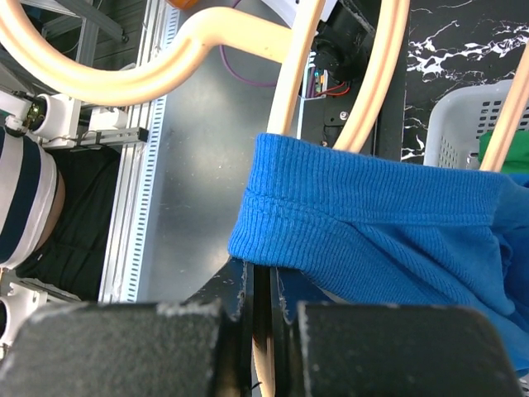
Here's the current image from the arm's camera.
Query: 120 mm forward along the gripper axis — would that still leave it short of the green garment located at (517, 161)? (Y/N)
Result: Y
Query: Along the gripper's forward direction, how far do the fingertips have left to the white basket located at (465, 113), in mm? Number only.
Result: 233
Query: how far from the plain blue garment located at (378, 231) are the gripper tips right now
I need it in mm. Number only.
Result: 54
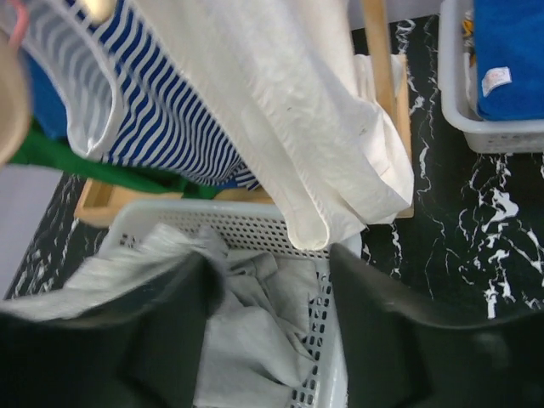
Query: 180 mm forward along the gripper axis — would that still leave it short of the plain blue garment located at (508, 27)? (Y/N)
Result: Y
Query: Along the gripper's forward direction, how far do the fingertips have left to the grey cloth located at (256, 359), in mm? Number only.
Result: 34
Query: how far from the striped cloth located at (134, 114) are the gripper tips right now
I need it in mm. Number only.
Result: 163
